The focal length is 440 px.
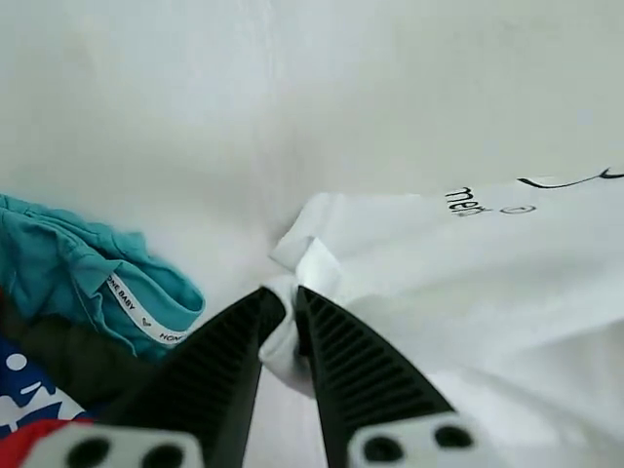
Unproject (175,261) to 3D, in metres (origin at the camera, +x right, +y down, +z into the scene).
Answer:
(-0.073, 0.019, 0.256)

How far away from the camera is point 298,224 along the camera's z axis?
0.242m

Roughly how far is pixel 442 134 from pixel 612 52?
85 millimetres

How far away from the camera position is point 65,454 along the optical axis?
69mm

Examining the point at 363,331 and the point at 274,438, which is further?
the point at 274,438

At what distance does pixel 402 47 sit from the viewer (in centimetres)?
22.5

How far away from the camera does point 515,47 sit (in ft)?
0.715

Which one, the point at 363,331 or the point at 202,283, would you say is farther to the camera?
the point at 202,283

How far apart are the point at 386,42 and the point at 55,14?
0.179 meters

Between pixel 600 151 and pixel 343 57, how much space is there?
0.447 ft

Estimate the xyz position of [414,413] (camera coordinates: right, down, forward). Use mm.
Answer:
(21, 34, 83)

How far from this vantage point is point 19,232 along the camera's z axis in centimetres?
23.4

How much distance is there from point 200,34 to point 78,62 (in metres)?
0.071

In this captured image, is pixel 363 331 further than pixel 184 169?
No

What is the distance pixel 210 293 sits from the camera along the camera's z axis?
25.7cm

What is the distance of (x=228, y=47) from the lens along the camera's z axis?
23.4cm

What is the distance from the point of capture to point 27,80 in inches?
9.81

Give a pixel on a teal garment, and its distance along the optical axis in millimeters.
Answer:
[87, 278], 238 millimeters
